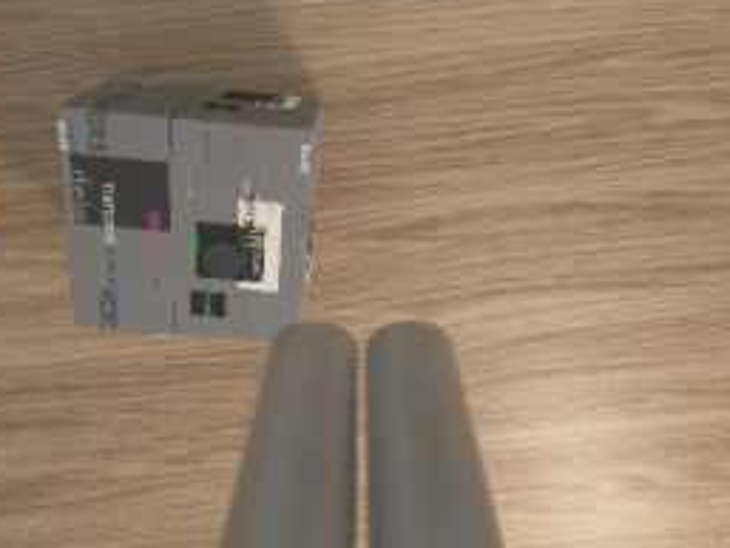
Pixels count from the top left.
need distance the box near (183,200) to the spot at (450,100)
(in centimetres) 14.9cm
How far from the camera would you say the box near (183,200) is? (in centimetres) 28.8cm
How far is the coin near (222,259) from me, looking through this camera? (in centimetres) 30.1cm
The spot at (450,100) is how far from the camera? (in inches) 12.8in
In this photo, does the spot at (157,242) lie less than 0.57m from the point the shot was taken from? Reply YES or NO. YES
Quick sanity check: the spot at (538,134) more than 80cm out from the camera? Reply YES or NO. NO
